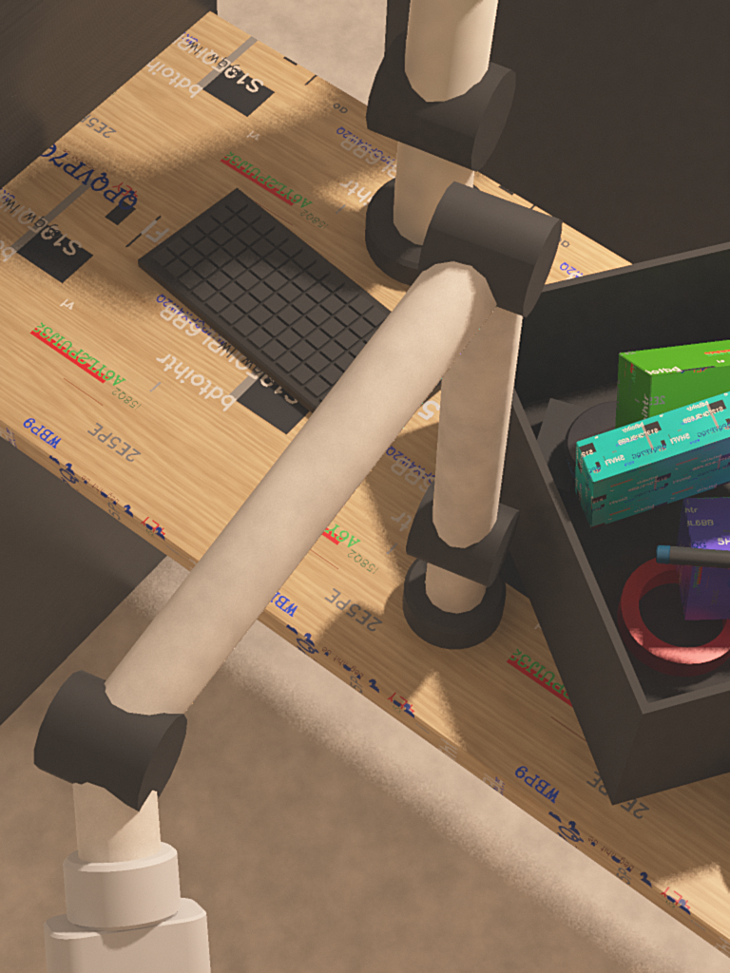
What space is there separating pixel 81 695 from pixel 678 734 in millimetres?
525

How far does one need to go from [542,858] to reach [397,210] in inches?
41.44

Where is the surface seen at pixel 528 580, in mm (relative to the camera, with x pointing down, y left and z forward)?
(80, -141, 1709)

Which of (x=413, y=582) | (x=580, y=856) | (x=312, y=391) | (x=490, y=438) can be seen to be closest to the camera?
(x=490, y=438)

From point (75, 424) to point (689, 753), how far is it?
0.628 meters

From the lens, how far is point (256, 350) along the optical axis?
1.841m

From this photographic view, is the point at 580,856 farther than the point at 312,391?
Yes

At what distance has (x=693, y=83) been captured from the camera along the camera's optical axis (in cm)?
221.8

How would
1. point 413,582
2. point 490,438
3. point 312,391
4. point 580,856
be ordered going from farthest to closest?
point 580,856
point 312,391
point 413,582
point 490,438

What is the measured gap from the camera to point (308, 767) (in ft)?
8.702

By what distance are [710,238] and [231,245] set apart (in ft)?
2.374

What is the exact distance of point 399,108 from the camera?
68.41 inches

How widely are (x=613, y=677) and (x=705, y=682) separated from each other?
0.180 meters

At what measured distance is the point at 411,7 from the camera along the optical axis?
5.511ft

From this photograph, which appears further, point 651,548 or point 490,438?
point 651,548

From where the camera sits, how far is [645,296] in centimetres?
174.3

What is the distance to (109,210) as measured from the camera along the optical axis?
1943 millimetres

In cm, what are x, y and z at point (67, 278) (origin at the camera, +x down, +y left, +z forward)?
(-19.8, 28.3, 189.7)

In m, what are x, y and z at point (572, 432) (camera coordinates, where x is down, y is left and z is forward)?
(-0.047, -0.180, 1.731)

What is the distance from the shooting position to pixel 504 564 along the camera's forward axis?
1743mm

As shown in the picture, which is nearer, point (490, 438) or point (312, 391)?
point (490, 438)

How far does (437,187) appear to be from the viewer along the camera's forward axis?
181.4 centimetres

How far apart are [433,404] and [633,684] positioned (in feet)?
1.408
